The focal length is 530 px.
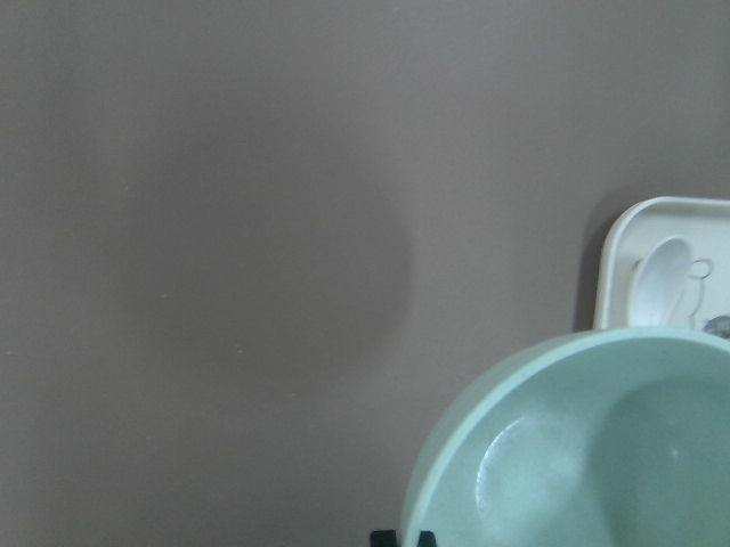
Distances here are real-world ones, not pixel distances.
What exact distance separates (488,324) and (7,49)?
255 millimetres

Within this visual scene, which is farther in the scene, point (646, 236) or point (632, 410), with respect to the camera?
point (646, 236)

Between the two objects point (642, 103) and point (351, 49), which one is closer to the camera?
point (351, 49)

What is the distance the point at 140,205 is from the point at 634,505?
0.763 ft

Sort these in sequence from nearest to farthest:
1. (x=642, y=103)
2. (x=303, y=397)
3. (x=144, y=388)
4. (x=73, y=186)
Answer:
1. (x=73, y=186)
2. (x=144, y=388)
3. (x=303, y=397)
4. (x=642, y=103)

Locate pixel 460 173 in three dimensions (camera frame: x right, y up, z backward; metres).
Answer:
(0.049, 0.053, -0.273)

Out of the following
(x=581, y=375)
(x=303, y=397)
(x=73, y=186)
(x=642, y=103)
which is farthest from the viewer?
(x=642, y=103)

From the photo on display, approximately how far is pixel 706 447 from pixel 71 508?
0.872 ft

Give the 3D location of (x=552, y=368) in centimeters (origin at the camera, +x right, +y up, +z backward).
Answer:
(6.5, -3.2, -18.4)

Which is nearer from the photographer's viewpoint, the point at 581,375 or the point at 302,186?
the point at 581,375

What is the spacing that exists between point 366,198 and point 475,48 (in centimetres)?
9.4

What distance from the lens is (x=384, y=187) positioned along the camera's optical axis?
26.3 cm

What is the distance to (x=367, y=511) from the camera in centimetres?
28.7

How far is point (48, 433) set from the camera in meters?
0.237

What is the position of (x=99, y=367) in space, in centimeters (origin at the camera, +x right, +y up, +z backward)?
(-12.0, -4.2, -23.9)

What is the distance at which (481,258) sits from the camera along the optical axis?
11.15 inches

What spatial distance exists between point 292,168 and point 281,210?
2.1 centimetres

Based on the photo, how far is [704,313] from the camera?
0.330 meters

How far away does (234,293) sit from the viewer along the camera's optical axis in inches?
9.87

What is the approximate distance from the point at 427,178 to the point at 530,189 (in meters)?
0.060

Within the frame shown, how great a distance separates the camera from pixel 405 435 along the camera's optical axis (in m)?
0.286

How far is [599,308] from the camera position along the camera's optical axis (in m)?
0.303

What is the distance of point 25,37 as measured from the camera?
21.3 centimetres
